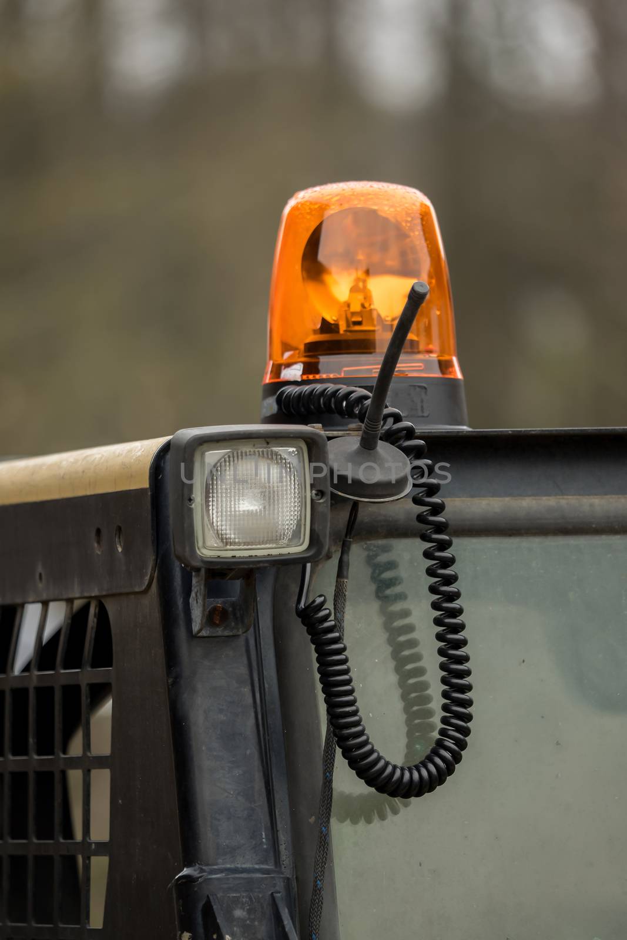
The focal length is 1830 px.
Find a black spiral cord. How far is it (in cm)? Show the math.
Position in the image: (442, 618)
Opposite edges: (359, 388), (412, 794)
Size in the image = √((412 − 359)² + (794 − 388)²) = 409 px
Real size ≈ 29.0 cm
Depth = focal length × real size ÷ size in the image = 1830 × 29.0 ÷ 409 = 129.8 cm
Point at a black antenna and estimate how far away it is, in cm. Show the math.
Position in the image: (368, 452)
Opposite edges: (361, 499), (415, 281)
Size in the image = √((415 − 361)² + (499 − 281)²) = 225 px
Real size ≈ 15.4 cm
Depth = focal length × real size ÷ size in the image = 1830 × 15.4 ÷ 225 = 125.3 cm
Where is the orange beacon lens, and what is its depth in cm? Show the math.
Position in the image: (358, 288)
Opposite edges: (352, 183), (366, 385)
Size in the image = √((366 − 352)² + (385 − 183)²) = 202 px
Real size ≈ 17.2 cm
Depth = focal length × real size ÷ size in the image = 1830 × 17.2 ÷ 202 = 155.8 cm
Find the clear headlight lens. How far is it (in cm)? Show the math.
Position in the image: (252, 498)
Opposite edges: (202, 554), (302, 441)
Size in the image = √((302 − 202)² + (554 − 441)²) = 151 px
Real size ≈ 9.8 cm
Depth = focal length × real size ÷ size in the image = 1830 × 9.8 ÷ 151 = 118.8 cm
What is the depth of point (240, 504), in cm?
119.0
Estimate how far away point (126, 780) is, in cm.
133.7
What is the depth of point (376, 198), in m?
1.571
